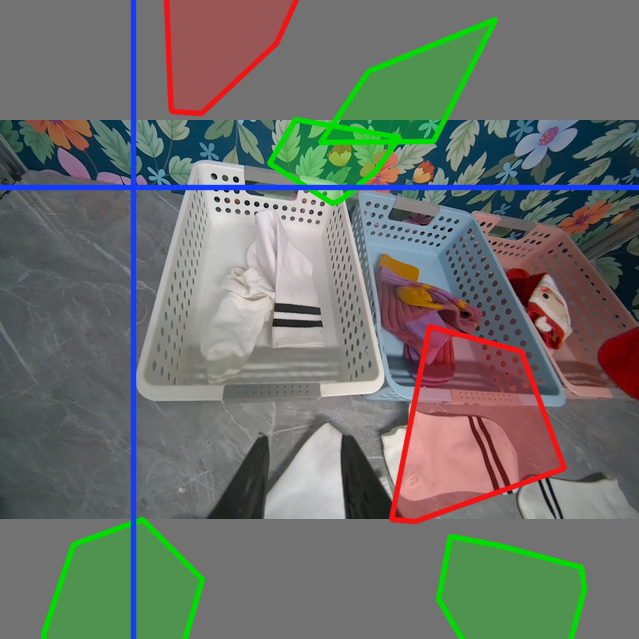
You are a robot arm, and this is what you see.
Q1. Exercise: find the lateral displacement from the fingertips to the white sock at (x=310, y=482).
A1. right: 0.2 centimeters

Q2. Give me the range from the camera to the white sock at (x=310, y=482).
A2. 22.1 centimeters

